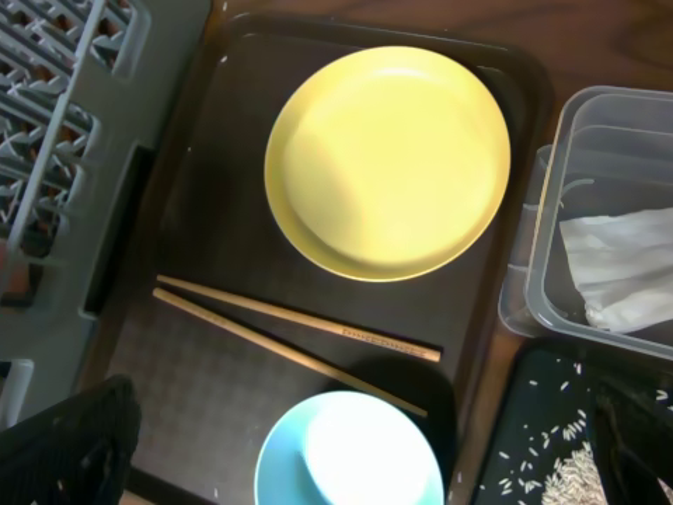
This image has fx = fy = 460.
1. How about the yellow plate near (387, 155), does it exceed 10 cm across? True or false?
True.
2. Distance of the white napkin near (665, 264) relative to the wooden chopstick near (419, 351) (centimetres)?
17.0 cm.
